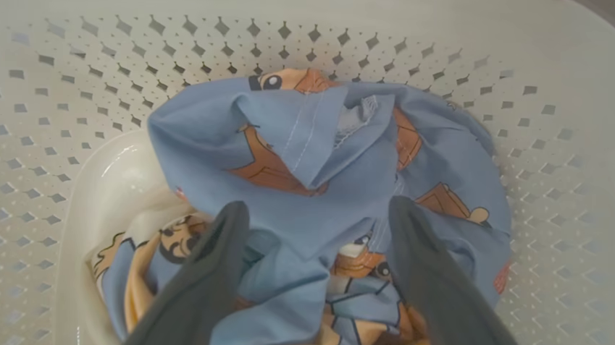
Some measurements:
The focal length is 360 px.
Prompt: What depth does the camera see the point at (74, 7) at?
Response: Around 0.11 m.

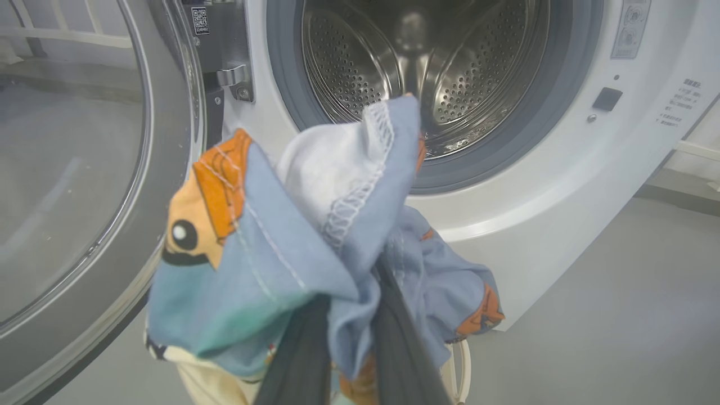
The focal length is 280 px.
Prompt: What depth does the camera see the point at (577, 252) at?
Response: Around 0.37 m.

